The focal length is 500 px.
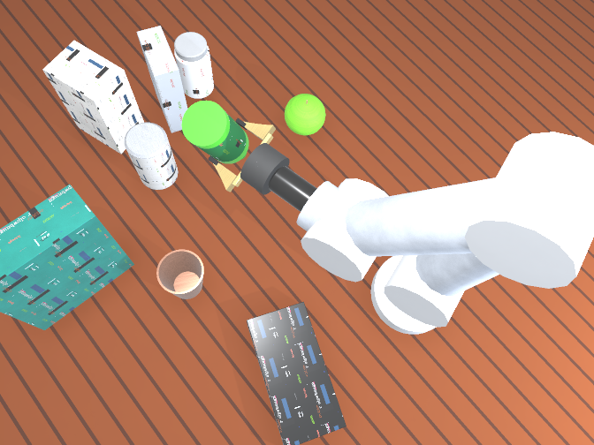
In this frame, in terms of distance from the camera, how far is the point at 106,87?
771 millimetres

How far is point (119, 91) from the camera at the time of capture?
80.5cm

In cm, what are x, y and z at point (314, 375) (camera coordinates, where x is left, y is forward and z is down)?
(-2.7, 76.3, 23.5)

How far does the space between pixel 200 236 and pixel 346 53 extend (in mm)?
493

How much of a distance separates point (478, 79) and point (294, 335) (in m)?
0.66

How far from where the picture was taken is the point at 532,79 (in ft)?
3.43

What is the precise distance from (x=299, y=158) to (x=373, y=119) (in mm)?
174

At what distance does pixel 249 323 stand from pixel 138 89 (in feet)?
1.66

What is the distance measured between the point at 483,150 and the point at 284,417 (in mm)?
623

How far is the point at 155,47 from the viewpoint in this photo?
80.1 cm

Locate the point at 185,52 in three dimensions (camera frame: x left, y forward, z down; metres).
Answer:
(0.190, 0.857, -0.290)

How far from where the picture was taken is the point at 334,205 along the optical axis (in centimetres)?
69.9

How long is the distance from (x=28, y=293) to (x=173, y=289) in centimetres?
21.4

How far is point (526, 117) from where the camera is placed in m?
1.01

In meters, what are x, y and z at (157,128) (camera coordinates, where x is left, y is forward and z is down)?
(0.220, 0.799, -0.149)

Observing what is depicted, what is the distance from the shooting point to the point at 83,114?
2.765 ft

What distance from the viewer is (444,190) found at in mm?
553

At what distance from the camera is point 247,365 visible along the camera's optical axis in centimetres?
79.3

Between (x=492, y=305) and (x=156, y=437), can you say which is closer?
(x=156, y=437)

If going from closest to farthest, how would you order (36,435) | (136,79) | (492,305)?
1. (36,435)
2. (492,305)
3. (136,79)

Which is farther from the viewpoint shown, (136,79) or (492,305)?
(136,79)

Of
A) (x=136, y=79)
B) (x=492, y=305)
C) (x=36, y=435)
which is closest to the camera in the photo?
(x=36, y=435)

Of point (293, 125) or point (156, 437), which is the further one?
point (293, 125)
